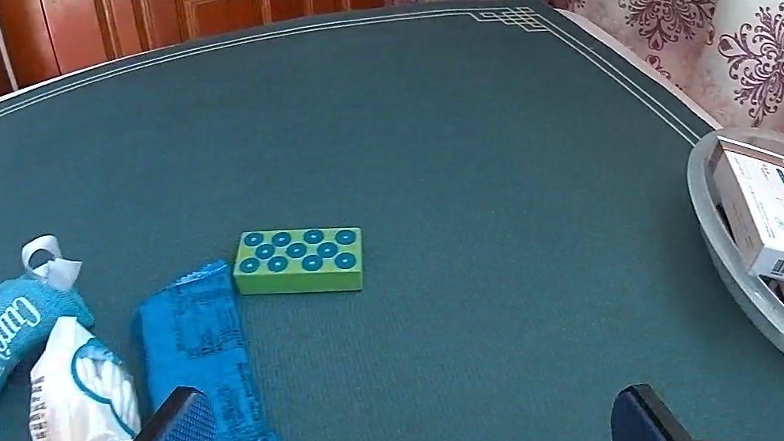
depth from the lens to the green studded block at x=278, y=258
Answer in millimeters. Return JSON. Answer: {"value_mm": 222}
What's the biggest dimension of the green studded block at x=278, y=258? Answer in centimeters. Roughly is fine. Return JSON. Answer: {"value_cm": 6}
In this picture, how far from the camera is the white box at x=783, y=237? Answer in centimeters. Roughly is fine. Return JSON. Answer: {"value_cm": 19}
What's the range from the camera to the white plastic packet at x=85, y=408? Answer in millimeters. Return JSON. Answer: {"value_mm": 131}
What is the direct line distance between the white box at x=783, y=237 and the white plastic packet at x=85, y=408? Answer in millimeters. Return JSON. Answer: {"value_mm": 308}
